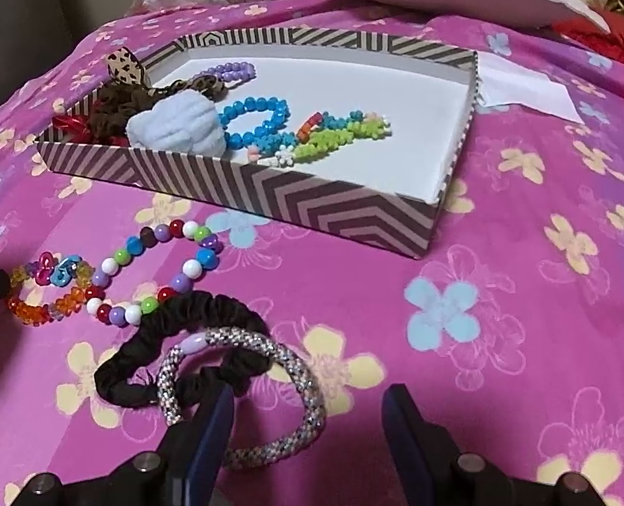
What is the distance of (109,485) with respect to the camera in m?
0.059

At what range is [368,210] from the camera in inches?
6.27

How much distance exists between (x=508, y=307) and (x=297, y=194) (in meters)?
0.111

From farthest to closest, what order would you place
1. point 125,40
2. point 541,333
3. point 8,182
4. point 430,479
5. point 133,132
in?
point 125,40 → point 8,182 → point 133,132 → point 541,333 → point 430,479

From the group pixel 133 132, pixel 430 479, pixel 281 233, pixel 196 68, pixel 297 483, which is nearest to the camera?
pixel 430 479

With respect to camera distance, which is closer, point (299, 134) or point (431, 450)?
point (431, 450)

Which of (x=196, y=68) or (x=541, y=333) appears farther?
(x=196, y=68)

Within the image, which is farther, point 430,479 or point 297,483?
point 297,483

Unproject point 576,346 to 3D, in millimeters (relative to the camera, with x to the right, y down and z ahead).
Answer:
(121, 38, 132)

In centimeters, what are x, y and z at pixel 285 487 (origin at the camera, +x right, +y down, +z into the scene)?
(-0.9, 8.2, 11.1)

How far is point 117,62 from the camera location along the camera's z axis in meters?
0.289

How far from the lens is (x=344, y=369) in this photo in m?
0.139

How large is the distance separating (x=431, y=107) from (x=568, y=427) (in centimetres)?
24.1

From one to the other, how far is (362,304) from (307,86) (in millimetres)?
222

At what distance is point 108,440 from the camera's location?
124mm

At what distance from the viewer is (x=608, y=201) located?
0.194 meters

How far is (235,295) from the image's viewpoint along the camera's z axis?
0.550 ft

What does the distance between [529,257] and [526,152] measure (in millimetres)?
99

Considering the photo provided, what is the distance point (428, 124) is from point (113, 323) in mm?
238

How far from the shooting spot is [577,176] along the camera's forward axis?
21.0 cm

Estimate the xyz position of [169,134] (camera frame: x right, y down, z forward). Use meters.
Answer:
(-0.083, -0.072, 0.199)

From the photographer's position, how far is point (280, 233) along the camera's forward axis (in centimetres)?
19.0

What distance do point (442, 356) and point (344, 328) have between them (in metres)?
0.043
